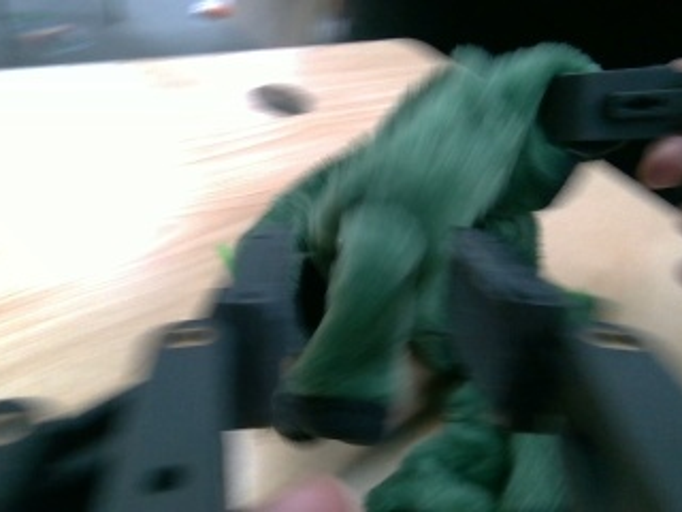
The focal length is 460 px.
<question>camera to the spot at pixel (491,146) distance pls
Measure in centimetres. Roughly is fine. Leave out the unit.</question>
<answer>15</answer>
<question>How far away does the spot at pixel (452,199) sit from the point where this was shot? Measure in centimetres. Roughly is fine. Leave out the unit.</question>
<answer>15</answer>
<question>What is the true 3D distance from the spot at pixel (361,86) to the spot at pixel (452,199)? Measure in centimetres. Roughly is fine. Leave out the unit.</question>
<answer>32</answer>
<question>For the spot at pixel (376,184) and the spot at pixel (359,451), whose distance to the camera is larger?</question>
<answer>spot at pixel (359,451)</answer>
